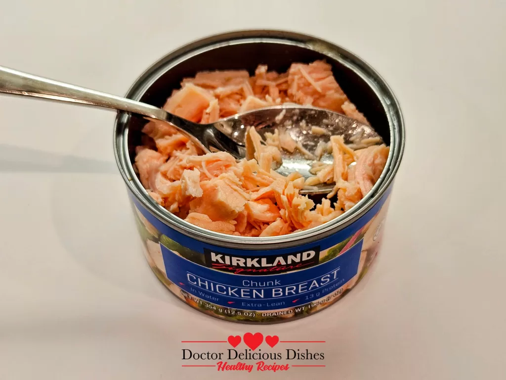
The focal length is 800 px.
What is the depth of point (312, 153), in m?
0.318
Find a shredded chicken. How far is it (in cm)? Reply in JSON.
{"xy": [254, 174], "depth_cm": 29.6}
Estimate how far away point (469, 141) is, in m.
0.358
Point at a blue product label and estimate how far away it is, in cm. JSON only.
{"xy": [261, 269], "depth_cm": 26.6}
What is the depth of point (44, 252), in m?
0.320
